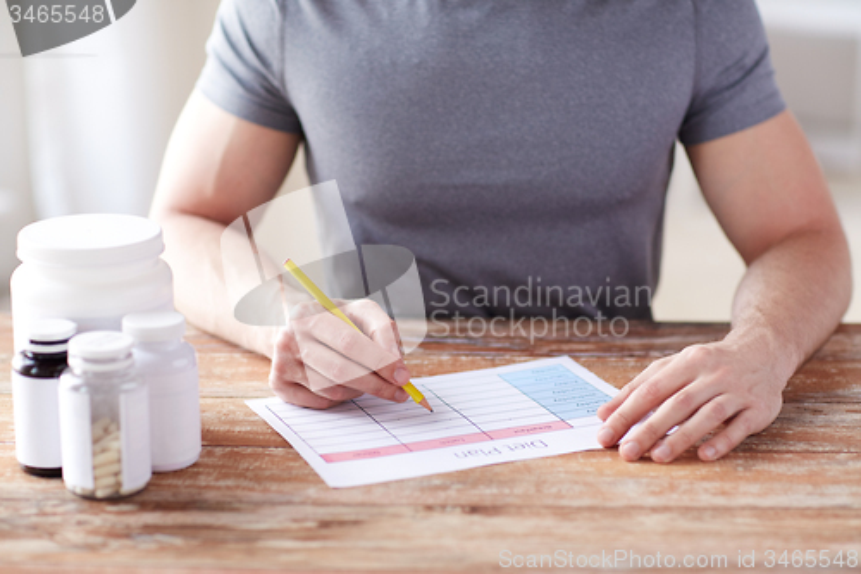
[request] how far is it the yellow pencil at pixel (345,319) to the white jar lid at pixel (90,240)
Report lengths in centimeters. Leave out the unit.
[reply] 24.7
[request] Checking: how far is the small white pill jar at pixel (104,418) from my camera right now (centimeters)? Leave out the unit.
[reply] 90.9
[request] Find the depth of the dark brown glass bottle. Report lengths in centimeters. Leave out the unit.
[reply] 93.9
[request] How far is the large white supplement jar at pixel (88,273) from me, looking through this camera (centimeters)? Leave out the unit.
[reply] 94.4
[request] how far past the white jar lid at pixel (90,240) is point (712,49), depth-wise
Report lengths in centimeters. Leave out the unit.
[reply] 49.6
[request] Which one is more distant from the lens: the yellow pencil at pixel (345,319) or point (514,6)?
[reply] point (514,6)
